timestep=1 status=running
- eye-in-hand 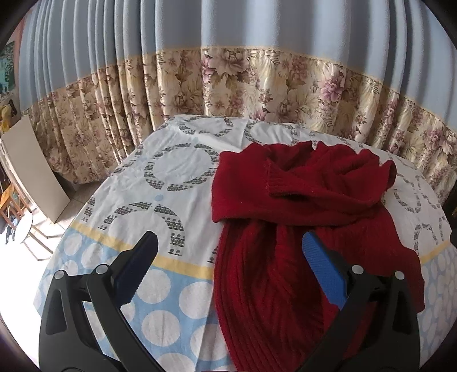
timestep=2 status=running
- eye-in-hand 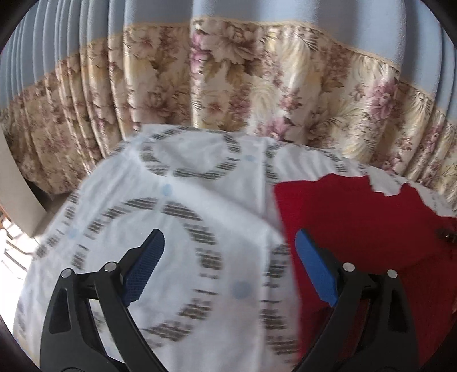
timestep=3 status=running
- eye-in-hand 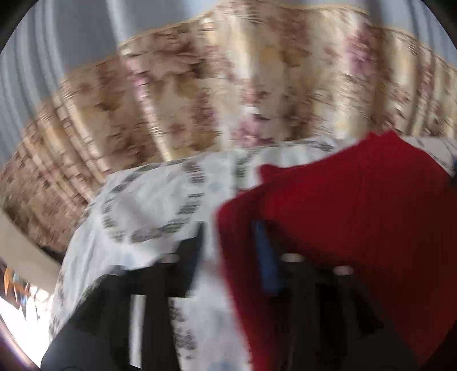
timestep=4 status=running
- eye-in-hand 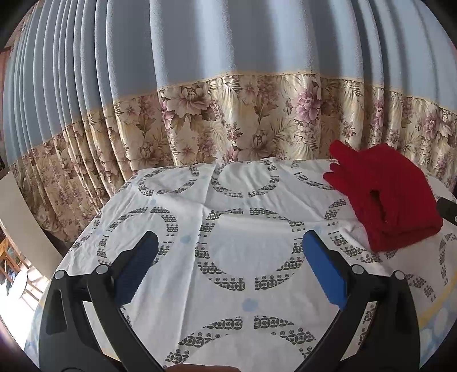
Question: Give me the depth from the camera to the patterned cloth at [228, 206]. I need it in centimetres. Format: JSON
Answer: {"value_cm": 32.6}

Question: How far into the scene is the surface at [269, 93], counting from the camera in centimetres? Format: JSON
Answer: {"value_cm": 53.2}

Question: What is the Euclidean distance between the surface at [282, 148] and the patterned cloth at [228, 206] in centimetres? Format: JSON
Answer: {"value_cm": 38.6}

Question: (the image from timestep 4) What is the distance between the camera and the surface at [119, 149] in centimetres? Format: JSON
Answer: {"value_cm": 63.2}

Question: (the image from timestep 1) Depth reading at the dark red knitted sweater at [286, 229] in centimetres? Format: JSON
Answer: {"value_cm": 21.3}

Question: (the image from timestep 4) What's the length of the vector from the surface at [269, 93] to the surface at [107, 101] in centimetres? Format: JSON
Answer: {"value_cm": 62.0}

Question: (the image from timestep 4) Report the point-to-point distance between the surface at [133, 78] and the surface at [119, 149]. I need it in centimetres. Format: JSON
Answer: {"value_cm": 30.2}

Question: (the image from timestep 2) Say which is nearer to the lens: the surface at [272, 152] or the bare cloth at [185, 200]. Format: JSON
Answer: {"value": "bare cloth at [185, 200]"}

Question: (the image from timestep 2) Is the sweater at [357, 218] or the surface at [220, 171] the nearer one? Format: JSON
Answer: {"value": "sweater at [357, 218]"}

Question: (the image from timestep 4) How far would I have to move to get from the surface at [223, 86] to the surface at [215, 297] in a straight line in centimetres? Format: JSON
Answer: {"value_cm": 51.5}

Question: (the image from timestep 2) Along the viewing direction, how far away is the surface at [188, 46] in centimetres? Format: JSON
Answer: {"value_cm": 39.5}

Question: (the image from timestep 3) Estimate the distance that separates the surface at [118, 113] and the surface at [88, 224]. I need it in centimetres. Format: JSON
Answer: {"value_cm": 32.3}

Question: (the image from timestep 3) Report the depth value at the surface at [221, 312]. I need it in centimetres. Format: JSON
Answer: {"value_cm": 11.2}

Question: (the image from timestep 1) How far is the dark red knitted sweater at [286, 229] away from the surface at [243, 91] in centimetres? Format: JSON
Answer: {"value_cm": 64.0}

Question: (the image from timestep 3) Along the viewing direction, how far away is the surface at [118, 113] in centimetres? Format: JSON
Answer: {"value_cm": 38.9}

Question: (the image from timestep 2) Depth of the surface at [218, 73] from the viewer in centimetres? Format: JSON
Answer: {"value_cm": 38.6}

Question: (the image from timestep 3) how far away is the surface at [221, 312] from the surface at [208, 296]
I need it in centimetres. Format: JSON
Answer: {"value_cm": 1.9}

